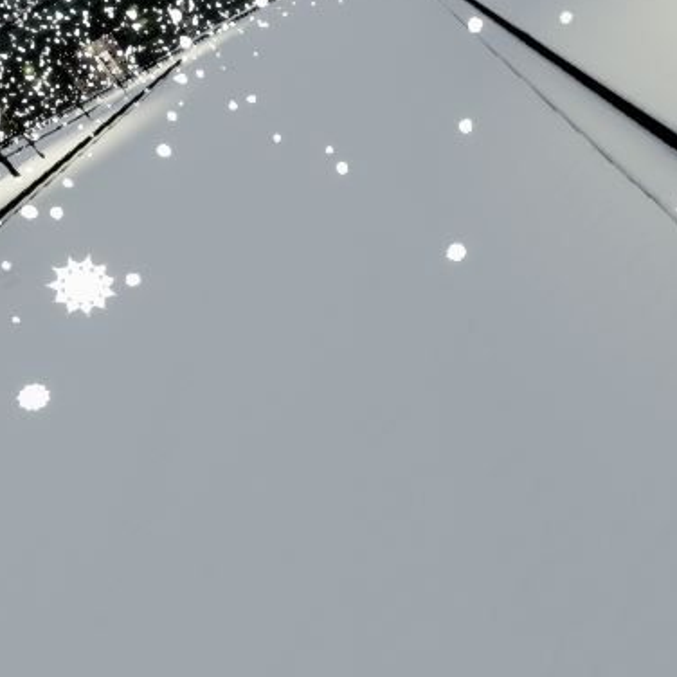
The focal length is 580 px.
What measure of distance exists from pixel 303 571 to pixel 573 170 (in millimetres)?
4012

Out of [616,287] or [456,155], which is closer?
[616,287]

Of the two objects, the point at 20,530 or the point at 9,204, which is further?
the point at 9,204

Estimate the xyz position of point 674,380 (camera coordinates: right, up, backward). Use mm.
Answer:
(1778, -225, -2814)

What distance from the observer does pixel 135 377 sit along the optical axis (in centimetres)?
621

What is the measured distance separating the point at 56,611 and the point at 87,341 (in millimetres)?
4217

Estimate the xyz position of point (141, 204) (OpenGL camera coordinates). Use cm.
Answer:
(-386, 272, -1237)

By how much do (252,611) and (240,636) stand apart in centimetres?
13

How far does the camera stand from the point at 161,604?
11.8 feet

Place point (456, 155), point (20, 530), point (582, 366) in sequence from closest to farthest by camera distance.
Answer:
point (582, 366) < point (20, 530) < point (456, 155)

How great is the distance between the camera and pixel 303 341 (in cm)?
507

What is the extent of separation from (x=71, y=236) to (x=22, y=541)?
9.57m

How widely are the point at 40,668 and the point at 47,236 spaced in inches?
490

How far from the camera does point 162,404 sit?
17.9 feet

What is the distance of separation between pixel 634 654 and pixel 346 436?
7.02 feet

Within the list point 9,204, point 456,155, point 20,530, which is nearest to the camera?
point 20,530

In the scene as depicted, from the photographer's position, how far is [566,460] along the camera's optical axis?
282 centimetres

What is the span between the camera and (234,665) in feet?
9.89

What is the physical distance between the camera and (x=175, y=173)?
518 inches

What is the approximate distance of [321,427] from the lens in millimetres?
4059

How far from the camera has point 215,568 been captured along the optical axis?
11.8 feet

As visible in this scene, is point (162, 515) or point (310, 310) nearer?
point (162, 515)

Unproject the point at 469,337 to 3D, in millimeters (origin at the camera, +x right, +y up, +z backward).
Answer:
(936, 6, -3966)
